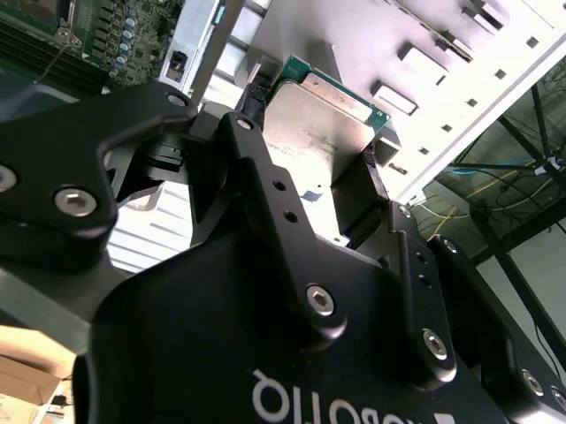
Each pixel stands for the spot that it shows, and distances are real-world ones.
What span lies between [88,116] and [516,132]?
4.774ft

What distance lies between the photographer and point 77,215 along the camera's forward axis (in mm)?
62

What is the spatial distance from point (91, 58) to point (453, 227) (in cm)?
170.8

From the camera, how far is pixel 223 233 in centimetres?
8.5

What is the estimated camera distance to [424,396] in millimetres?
74

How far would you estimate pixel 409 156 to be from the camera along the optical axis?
474 mm

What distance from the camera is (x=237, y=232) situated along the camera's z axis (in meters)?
0.085

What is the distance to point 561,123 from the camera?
1.372m

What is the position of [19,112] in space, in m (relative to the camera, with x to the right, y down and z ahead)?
(-0.258, -0.097, 0.342)

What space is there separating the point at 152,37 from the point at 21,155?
34.0 centimetres

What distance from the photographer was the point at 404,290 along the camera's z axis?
0.292 ft

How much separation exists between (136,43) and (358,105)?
12.14 inches

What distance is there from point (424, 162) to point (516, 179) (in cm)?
134.2

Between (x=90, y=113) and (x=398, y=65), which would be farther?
(x=398, y=65)

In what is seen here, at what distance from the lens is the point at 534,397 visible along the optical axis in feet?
0.281

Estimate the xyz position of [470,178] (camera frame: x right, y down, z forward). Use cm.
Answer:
(82.1, -13.9, 151.4)

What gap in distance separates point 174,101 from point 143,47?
1.000 ft

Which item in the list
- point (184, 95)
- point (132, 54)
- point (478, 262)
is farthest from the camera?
point (478, 262)

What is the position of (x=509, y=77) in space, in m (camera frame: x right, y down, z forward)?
(0.264, -0.154, 0.399)

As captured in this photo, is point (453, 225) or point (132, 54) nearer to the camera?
point (132, 54)

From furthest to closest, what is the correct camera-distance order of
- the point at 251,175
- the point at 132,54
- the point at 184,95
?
the point at 132,54 → the point at 184,95 → the point at 251,175

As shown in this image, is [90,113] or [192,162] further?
[192,162]

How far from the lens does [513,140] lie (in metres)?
1.404
